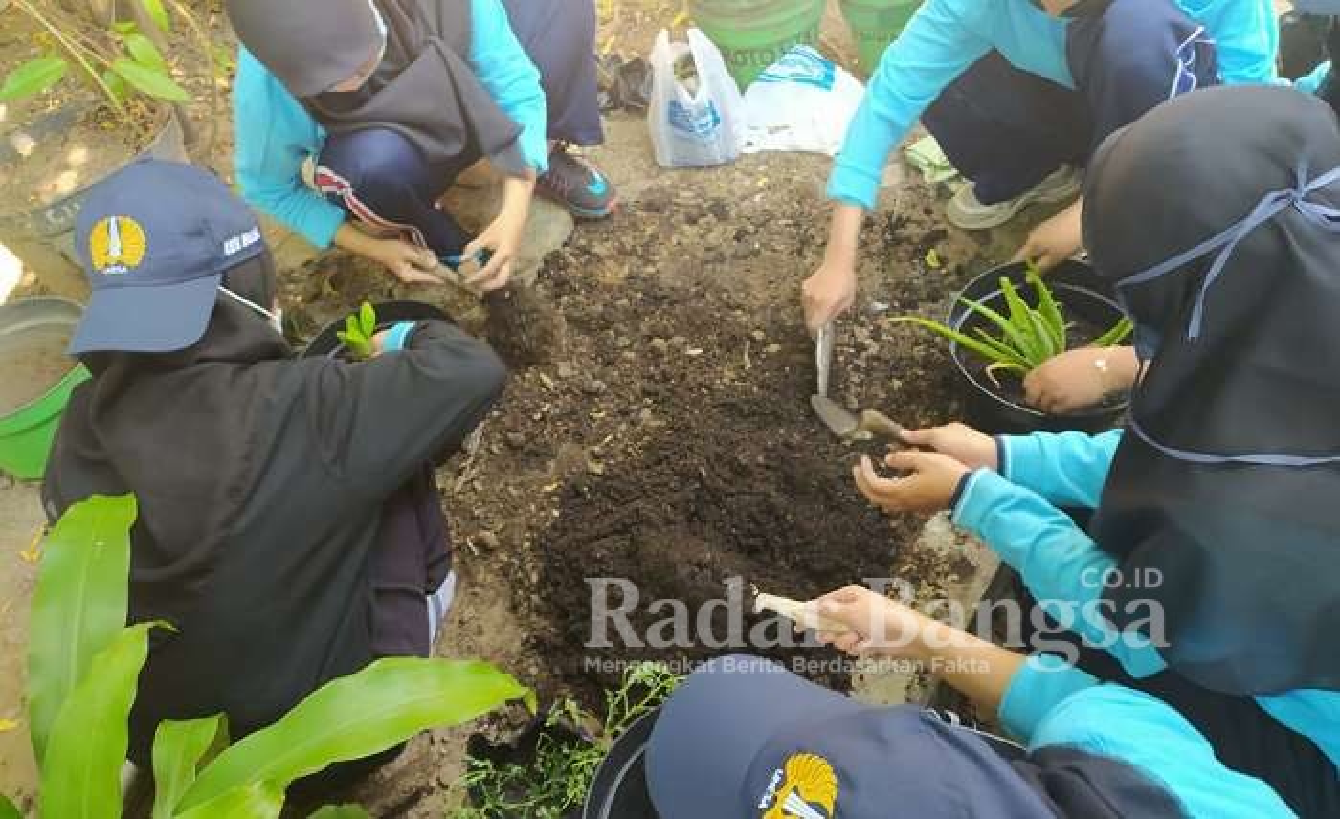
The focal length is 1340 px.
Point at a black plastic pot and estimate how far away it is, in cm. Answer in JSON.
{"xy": [1076, 307], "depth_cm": 177.1}
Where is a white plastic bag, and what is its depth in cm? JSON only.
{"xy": [693, 104], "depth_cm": 206.5}
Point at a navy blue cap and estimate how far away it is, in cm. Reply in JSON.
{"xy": [157, 255], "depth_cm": 136.4}
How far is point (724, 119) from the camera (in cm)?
211.3
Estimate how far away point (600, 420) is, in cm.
184.2
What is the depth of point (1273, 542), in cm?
117.9
